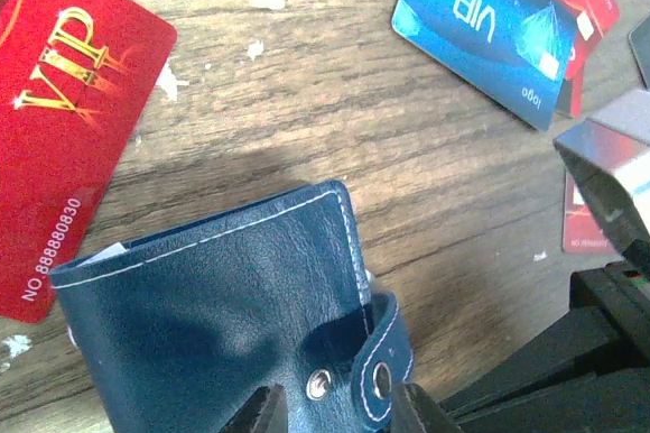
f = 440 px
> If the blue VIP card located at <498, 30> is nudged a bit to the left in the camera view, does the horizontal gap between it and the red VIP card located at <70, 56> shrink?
yes
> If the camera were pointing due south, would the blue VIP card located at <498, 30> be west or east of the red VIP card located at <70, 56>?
west
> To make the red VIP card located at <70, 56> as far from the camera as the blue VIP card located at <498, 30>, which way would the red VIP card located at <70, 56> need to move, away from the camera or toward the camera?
away from the camera
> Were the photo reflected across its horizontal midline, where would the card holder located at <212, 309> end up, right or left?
left
